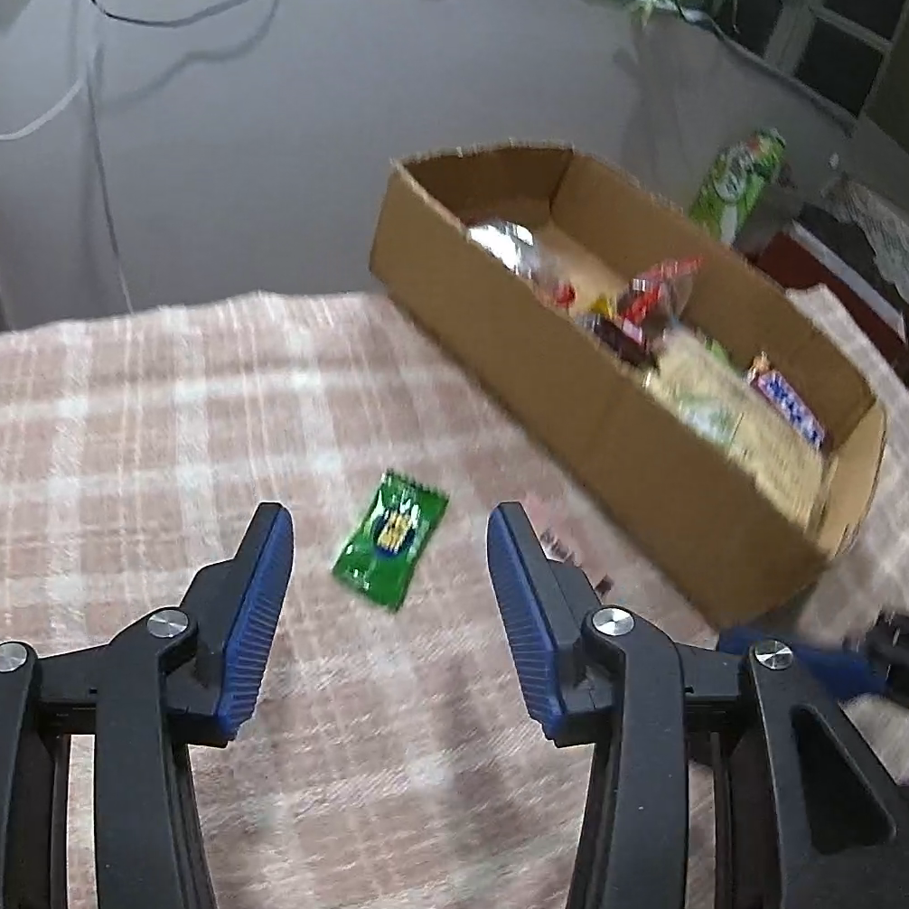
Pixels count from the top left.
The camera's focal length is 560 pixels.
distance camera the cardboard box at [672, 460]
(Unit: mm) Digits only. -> 177
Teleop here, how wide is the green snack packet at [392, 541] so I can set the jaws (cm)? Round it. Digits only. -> 2
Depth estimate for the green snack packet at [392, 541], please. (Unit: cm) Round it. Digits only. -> 18
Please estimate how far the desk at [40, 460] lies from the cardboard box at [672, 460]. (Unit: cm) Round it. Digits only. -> 23
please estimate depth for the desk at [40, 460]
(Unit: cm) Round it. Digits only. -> 17
